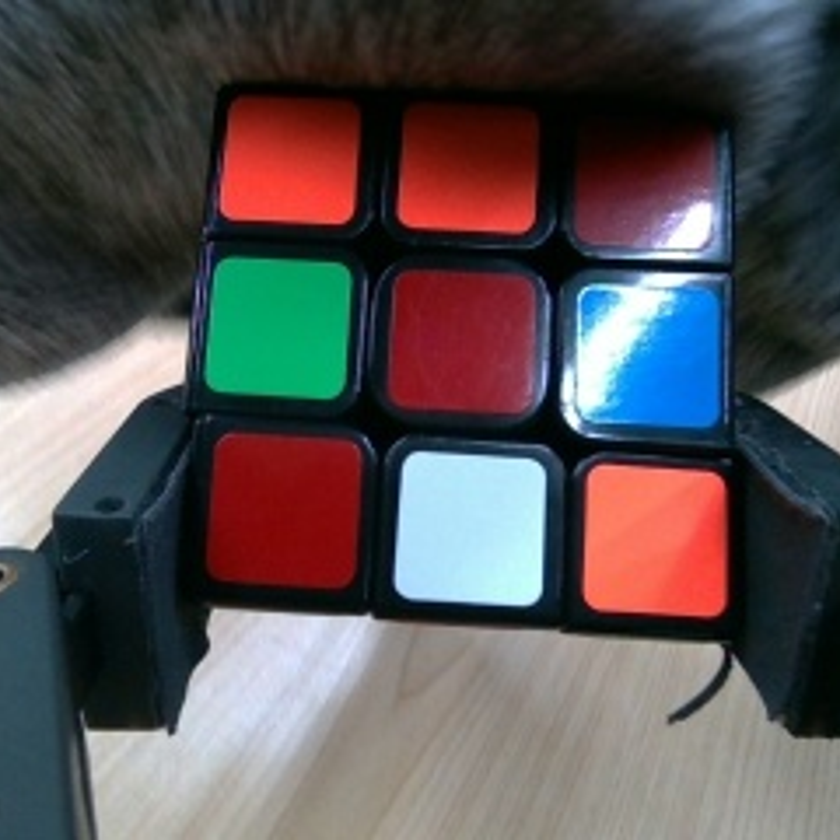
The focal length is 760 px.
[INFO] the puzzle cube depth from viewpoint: 0.08 m
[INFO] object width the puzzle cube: 0.06 m
